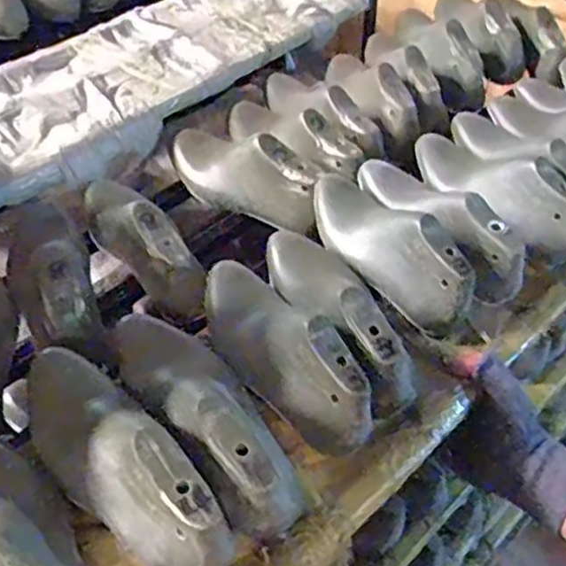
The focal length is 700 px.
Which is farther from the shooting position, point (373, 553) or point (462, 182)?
point (462, 182)

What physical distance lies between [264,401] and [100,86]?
0.57 metres

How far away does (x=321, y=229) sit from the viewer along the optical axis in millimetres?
727

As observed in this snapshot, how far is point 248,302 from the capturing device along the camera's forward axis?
0.64m

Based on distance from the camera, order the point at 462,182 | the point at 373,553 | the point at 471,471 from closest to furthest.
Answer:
the point at 471,471
the point at 373,553
the point at 462,182

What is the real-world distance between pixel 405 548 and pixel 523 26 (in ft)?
2.68

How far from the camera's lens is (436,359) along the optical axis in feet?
2.00

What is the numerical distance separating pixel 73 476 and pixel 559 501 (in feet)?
1.23

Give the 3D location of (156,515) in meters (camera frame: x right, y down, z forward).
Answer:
(-0.080, 0.149, 0.451)

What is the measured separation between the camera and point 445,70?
1.06m

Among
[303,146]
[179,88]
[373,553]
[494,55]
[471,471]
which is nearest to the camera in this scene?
[471,471]

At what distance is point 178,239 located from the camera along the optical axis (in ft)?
2.35

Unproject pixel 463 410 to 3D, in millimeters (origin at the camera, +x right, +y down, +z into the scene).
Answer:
(152, 107, 568)

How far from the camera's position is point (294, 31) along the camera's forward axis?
107.0 centimetres

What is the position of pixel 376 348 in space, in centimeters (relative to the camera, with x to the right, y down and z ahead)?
(7.4, 5.1, 53.4)

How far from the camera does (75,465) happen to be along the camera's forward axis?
524mm

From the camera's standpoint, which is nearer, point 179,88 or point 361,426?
point 361,426

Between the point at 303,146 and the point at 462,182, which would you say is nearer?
the point at 462,182

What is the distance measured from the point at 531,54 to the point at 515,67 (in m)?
0.03

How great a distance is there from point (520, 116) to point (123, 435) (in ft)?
2.09

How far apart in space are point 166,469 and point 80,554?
3.76 inches

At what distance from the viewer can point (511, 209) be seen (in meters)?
0.73

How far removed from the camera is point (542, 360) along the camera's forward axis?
2.918ft
